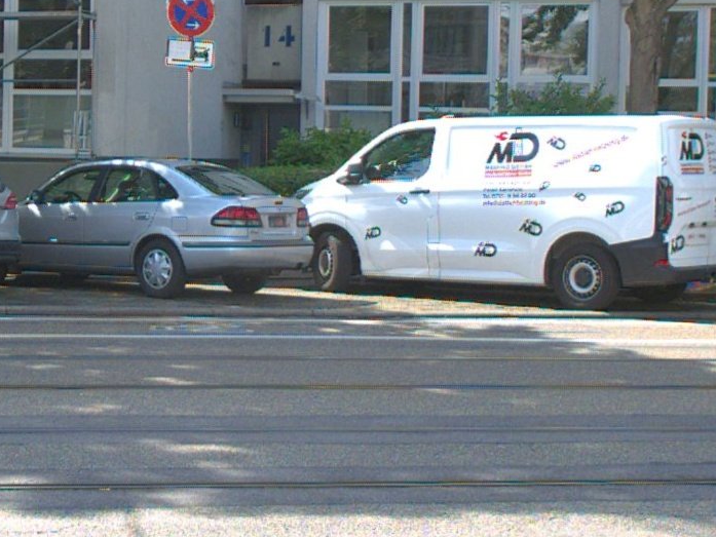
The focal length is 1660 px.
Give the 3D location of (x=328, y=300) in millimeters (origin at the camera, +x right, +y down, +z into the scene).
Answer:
(-325, 323, 17994)

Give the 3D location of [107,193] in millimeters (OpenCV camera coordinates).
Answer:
(-2745, -787, 18058)

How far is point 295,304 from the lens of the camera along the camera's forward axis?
1723cm

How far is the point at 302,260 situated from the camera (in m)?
18.0

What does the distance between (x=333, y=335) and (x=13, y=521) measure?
23.7 ft

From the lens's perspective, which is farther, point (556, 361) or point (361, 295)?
point (361, 295)

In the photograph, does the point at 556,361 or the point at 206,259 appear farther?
the point at 206,259

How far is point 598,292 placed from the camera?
57.3 ft

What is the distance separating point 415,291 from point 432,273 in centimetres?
89

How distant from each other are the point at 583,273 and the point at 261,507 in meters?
10.7

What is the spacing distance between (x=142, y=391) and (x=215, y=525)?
3600 millimetres

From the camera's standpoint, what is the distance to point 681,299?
1900 centimetres

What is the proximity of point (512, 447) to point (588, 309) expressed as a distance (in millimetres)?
8581

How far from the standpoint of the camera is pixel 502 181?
17901 millimetres

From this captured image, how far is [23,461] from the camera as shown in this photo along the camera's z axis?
310 inches

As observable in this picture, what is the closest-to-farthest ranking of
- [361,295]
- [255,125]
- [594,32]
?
1. [361,295]
2. [594,32]
3. [255,125]

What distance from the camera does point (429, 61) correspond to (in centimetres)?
3680

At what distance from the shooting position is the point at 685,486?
8031 millimetres

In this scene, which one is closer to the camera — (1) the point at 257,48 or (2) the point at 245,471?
(2) the point at 245,471

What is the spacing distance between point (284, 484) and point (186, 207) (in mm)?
9869

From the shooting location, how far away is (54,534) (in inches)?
259

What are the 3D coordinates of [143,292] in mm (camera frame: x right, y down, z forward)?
(-2362, 252, 18199)

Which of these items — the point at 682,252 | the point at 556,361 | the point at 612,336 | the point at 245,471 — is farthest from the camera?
the point at 682,252
